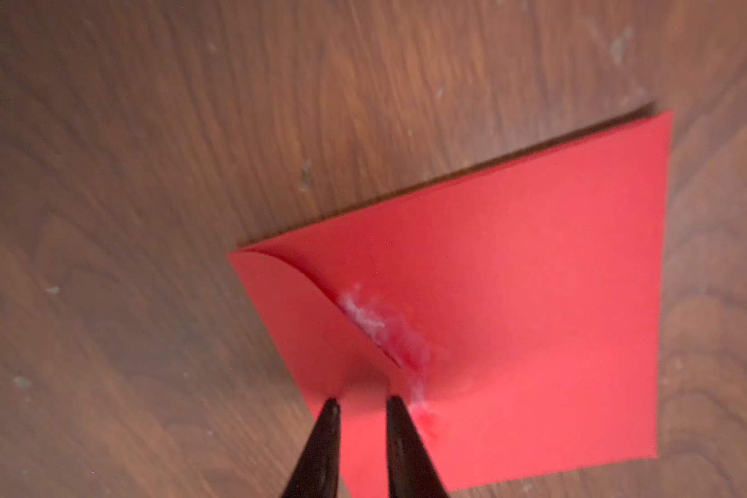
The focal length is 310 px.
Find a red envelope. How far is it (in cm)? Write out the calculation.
Location: (527, 283)
Opposite edges: (287, 366), (660, 284)
Span in pixels = sqrt((660 - 287)^2 + (366 - 284)^2) = 382 px
Physical span ≈ 11.1 cm
Distance = focal length * physical span / span in pixels = 310 * 11.1 / 382 = 9.0 cm
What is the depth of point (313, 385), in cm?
10.1
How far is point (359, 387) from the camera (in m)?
0.100
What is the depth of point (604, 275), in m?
0.084
